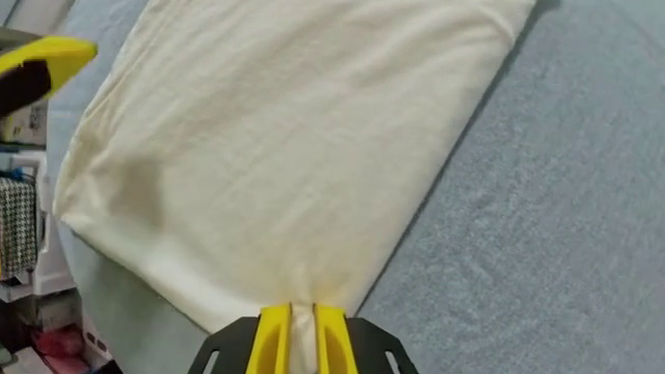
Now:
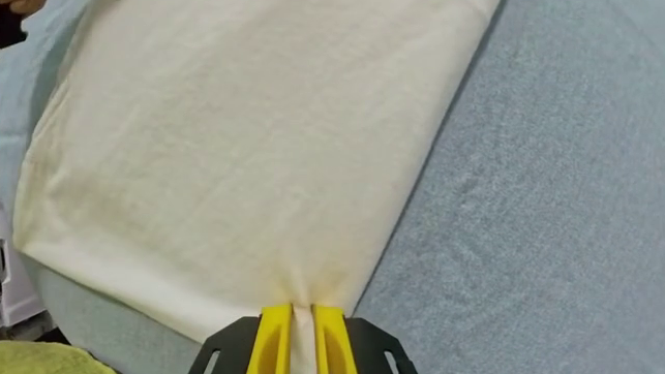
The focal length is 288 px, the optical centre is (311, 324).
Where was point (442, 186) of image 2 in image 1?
[455, 199]
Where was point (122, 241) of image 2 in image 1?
[148, 222]
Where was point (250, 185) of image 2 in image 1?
[268, 182]
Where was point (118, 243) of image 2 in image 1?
[144, 223]
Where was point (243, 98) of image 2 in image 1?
[271, 101]
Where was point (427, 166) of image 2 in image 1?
[442, 179]
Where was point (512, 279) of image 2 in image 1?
[524, 304]
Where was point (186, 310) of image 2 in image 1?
[199, 296]
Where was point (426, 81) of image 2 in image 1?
[444, 93]
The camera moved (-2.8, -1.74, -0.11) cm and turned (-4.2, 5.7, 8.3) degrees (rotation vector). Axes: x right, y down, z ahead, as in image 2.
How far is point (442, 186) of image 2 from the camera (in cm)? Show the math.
Match in image 1: (455, 199)
Lens distortion: too large to triangulate
Depth by eye ≈ 21.1 cm
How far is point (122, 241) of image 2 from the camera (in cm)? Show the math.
Match in image 1: (148, 222)
Lens distortion: too large to triangulate
Depth by eye ≈ 24.4 cm
